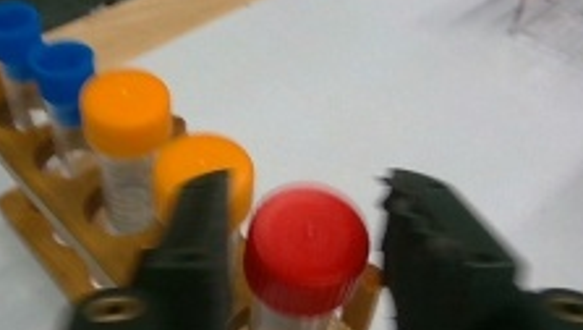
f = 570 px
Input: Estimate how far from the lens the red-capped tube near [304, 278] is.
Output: about 8.1 cm
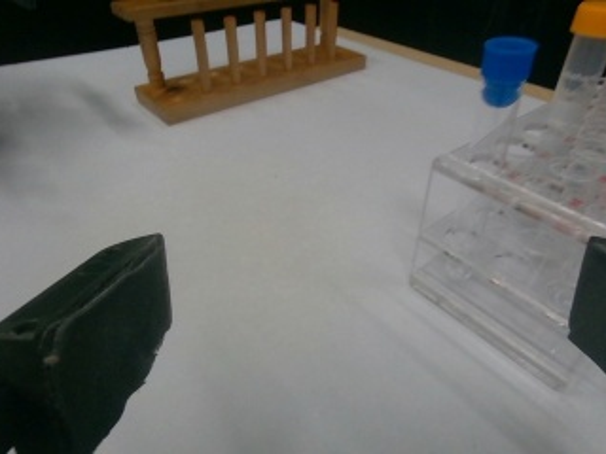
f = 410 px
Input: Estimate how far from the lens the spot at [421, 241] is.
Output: about 18.6 cm
